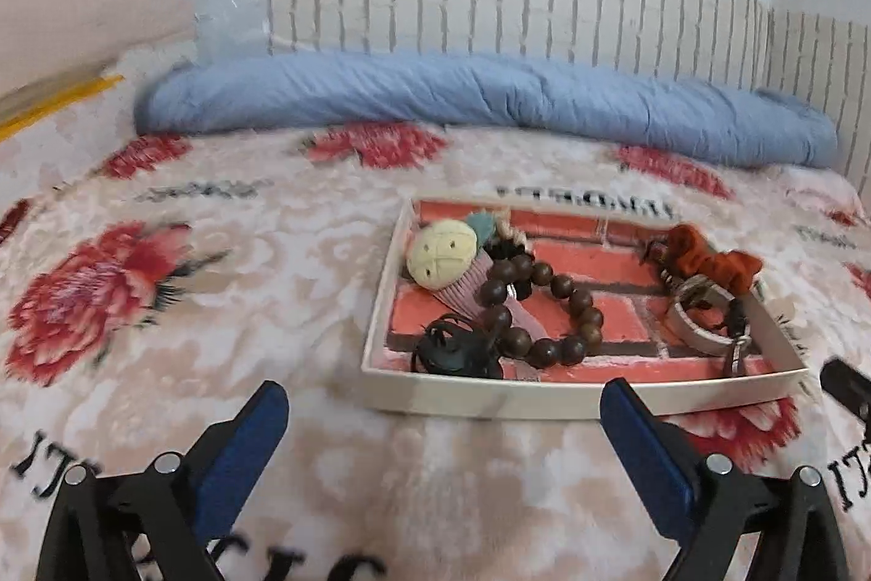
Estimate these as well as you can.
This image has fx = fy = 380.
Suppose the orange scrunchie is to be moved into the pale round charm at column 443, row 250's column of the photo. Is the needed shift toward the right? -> no
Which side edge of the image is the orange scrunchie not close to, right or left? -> left
